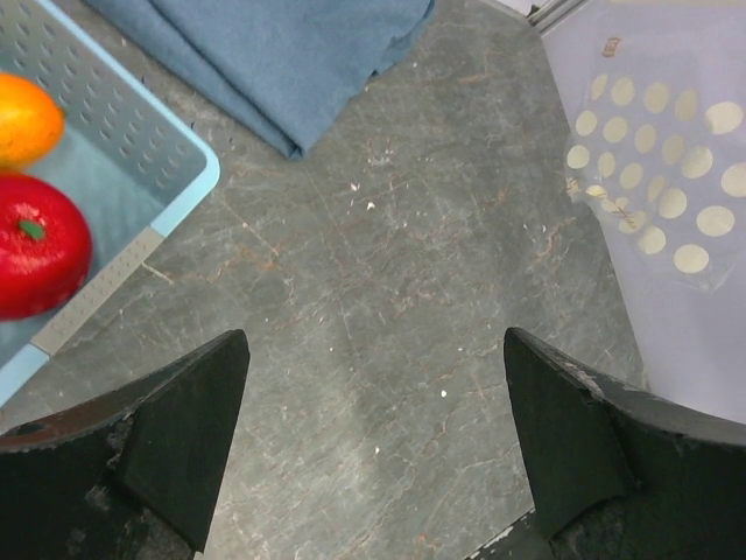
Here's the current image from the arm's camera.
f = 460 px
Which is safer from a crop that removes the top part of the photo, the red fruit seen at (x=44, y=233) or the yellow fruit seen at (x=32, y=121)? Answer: the red fruit
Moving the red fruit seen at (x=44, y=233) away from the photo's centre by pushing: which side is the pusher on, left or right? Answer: right
